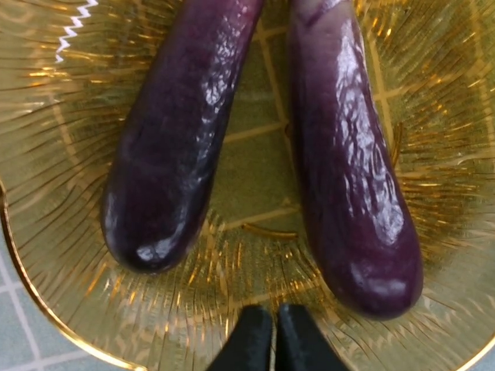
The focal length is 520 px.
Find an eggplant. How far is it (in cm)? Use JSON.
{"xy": [361, 230], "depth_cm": 20.9}
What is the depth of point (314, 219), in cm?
21.8
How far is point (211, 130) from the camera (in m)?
0.20
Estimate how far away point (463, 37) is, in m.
0.24
